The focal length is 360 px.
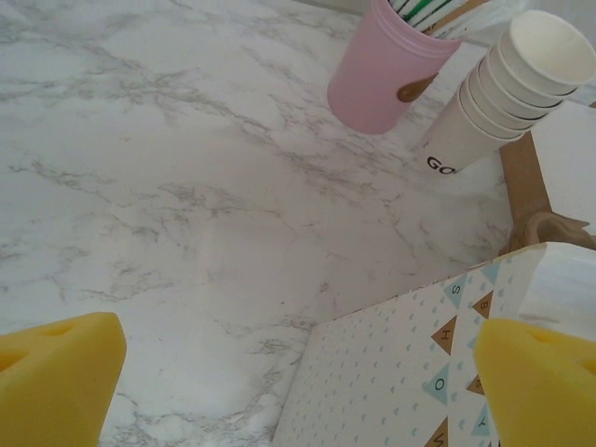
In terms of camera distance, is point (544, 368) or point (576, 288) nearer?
point (544, 368)

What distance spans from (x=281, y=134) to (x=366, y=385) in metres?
0.32

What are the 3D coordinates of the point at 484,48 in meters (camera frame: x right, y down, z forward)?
(0.321, -0.295, 0.610)

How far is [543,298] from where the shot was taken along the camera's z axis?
122 millimetres

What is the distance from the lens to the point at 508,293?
0.424ft

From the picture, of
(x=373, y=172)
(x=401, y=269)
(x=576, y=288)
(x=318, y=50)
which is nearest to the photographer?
(x=576, y=288)

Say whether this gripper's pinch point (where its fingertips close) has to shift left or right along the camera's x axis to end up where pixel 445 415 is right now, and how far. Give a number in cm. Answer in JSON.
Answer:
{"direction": "right", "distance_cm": 5.2}

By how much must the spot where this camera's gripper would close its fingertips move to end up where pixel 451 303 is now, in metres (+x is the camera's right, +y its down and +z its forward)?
(0.068, 0.006, 0.065)

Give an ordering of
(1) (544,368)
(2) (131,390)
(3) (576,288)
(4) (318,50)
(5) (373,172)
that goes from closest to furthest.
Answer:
(1) (544,368)
(3) (576,288)
(2) (131,390)
(5) (373,172)
(4) (318,50)

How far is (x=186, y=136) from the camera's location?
1.349ft

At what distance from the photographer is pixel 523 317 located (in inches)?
4.73

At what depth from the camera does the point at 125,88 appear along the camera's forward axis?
41.5 cm

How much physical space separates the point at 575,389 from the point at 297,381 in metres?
0.29

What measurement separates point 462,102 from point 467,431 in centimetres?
34.8

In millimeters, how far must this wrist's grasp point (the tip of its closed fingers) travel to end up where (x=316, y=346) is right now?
241

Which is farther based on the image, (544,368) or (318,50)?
(318,50)

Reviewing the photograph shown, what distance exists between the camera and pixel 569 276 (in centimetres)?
12.4

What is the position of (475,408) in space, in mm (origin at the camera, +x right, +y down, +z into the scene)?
(59, 61, 117)

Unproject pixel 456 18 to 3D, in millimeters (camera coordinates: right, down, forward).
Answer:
(143, -182, 320)

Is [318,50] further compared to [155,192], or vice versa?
[318,50]

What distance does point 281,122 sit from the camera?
0.45m

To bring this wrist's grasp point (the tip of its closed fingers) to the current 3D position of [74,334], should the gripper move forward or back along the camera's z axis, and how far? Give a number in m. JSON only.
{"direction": "back", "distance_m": 0.017}

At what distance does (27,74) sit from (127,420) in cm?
37.1

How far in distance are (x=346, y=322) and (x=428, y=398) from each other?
0.446 ft

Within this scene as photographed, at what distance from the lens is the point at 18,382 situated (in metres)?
0.06

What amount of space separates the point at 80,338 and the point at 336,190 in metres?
0.37

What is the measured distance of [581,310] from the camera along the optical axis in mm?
122
